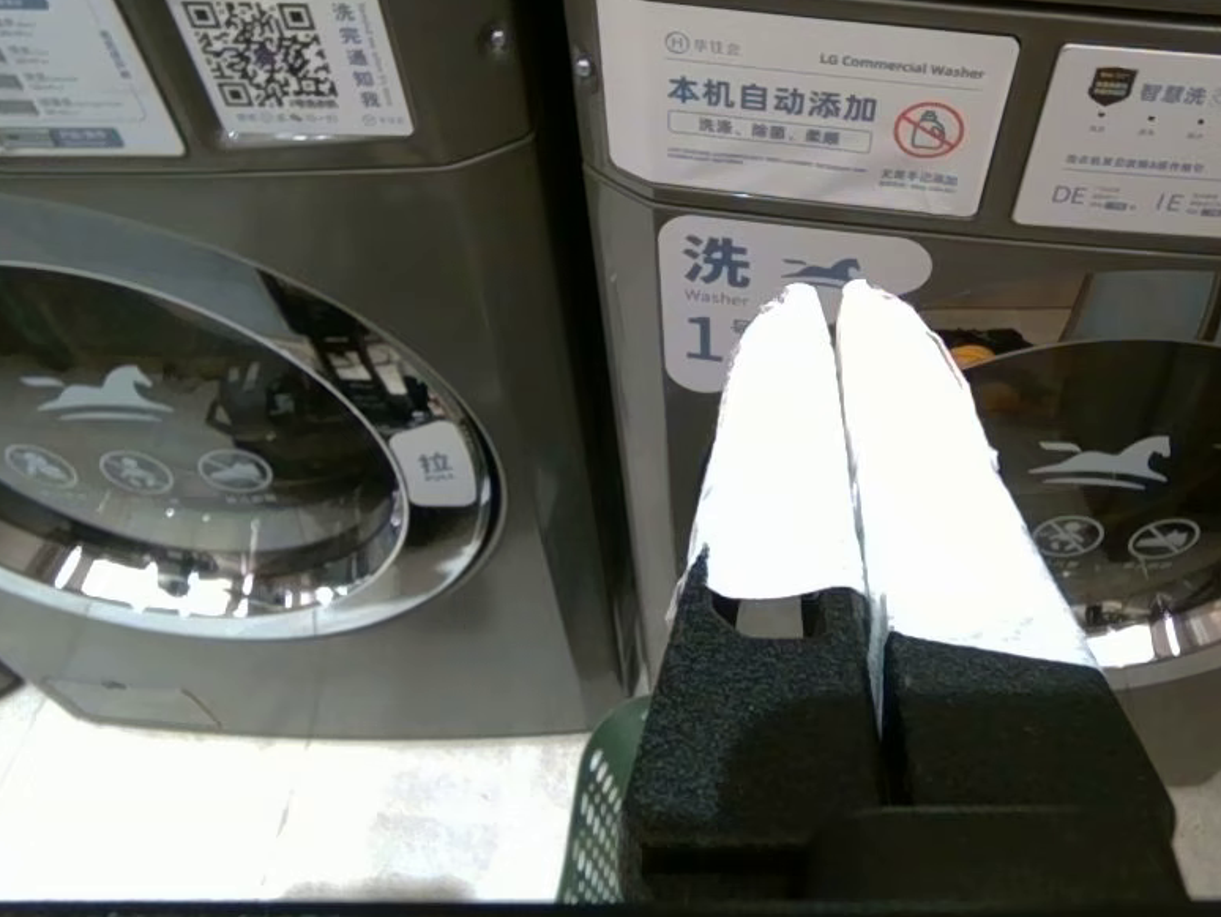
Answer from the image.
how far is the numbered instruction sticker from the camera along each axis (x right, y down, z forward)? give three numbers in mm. (39, -116, 490)
